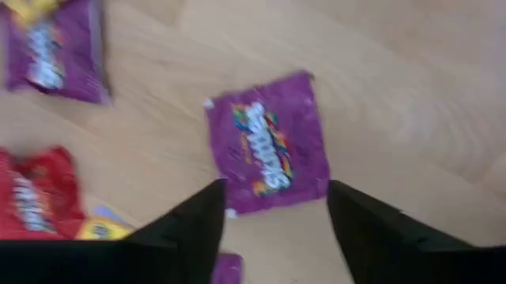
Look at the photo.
<question>Looking at the purple packet @ (269,154), how wide is it (inches)? Reply in plain English.</question>
<answer>For the purple packet @ (269,154), the width is 2.8 in.</answer>
<question>Between the red packet @ (35,196) and the purple packet @ (269,154), which is further from where the shot was taken? Reply in plain English.</question>
<answer>Of the purple packet @ (269,154) and the red packet @ (35,196), the camera is farther from the red packet.</answer>
